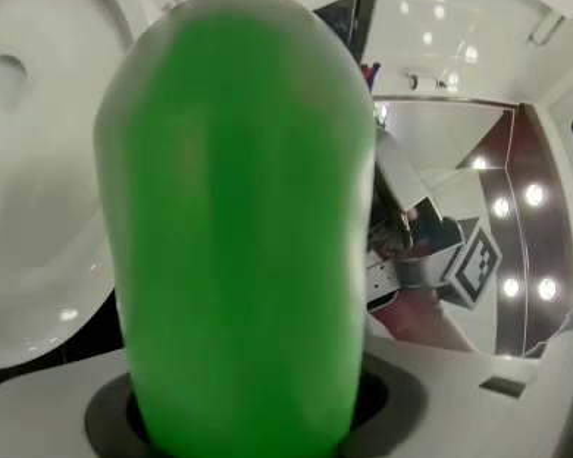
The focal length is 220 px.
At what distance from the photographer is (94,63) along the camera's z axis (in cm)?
20.8

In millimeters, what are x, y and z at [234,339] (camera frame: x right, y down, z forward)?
(-11, 25, 46)

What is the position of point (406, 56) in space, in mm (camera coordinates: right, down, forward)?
(485, -645, 665)

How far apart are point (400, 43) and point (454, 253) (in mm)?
865

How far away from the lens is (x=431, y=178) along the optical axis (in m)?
1.844

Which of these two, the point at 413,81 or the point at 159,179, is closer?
the point at 159,179

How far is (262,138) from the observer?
0.045 metres

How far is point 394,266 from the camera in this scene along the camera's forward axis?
17.4 centimetres

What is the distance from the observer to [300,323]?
0.050 meters

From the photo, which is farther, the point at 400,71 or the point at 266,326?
the point at 400,71

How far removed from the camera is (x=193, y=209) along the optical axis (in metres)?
0.043

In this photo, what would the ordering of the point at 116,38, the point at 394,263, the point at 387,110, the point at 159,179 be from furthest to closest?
the point at 387,110, the point at 116,38, the point at 394,263, the point at 159,179

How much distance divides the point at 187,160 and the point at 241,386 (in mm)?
54

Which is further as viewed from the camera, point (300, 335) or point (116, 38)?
point (116, 38)

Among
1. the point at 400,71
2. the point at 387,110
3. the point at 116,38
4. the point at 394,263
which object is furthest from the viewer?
the point at 387,110

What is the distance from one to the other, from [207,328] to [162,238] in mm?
23

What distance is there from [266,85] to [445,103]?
4.308 ft

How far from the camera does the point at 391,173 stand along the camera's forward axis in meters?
0.167

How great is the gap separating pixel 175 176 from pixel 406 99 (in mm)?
1202

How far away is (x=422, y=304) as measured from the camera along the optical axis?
18.6cm

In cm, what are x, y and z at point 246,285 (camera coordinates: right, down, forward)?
(-0.8, 1.2, 4.6)

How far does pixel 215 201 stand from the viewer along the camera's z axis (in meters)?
0.043
